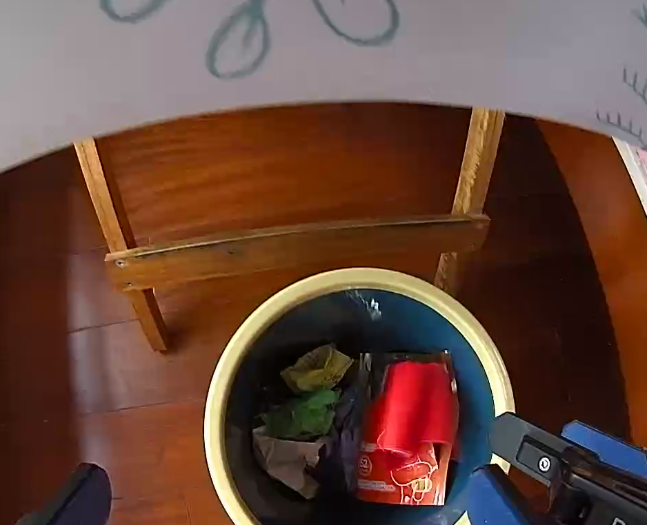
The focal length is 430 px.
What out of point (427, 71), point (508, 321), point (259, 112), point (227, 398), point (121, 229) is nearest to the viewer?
point (427, 71)

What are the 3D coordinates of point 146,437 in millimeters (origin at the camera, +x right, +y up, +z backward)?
(-231, -223, -485)

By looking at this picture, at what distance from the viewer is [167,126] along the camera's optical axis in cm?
65.5

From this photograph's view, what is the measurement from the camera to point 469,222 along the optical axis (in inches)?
17.75

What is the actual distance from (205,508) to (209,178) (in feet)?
1.558

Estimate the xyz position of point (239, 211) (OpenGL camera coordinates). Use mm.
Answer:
(-120, 76, -611)

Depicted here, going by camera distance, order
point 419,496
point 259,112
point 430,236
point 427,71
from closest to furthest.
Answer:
1. point 427,71
2. point 419,496
3. point 430,236
4. point 259,112

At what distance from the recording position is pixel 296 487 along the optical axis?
0.402 m

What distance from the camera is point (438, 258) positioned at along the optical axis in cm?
60.2

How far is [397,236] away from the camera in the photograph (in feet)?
1.448

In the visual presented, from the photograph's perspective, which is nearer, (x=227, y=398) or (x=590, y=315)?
(x=227, y=398)

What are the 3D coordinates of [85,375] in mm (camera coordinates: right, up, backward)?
(-328, -145, -503)

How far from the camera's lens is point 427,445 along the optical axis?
34.1 centimetres

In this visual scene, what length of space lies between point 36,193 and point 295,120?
452mm

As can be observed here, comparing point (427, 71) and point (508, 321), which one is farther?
point (508, 321)

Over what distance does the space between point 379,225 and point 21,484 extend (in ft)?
1.946

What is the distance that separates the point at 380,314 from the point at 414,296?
0.052 metres

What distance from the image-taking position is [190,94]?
2.67 inches

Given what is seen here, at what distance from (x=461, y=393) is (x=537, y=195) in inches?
19.57

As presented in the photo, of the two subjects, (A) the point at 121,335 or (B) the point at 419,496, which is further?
(A) the point at 121,335

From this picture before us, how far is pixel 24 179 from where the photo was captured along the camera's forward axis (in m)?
0.601

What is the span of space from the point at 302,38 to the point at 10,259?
2.274 ft

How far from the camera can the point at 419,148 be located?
2.288 ft
